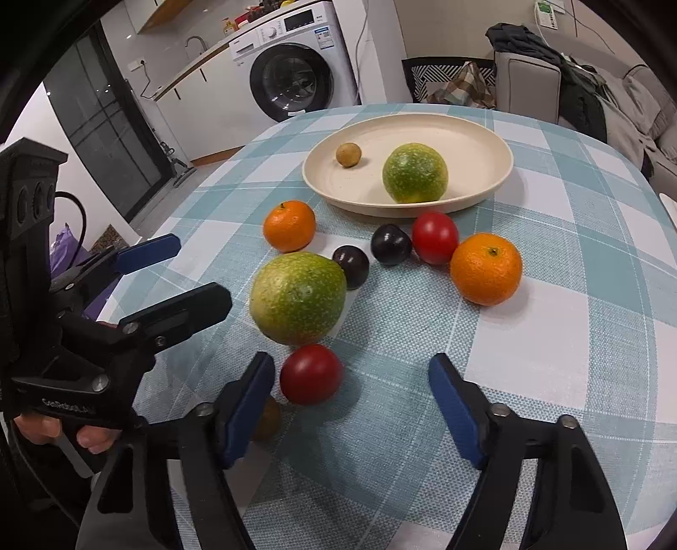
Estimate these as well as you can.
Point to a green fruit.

(x=415, y=172)

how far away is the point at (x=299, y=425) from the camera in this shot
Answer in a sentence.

Its depth is about 4.8 in.

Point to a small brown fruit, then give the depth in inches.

(x=269, y=419), 4.3 in

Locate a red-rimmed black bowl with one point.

I don't see any red-rimmed black bowl in this image.

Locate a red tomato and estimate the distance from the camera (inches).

(x=311, y=375), 4.3 in

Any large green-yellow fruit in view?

yes

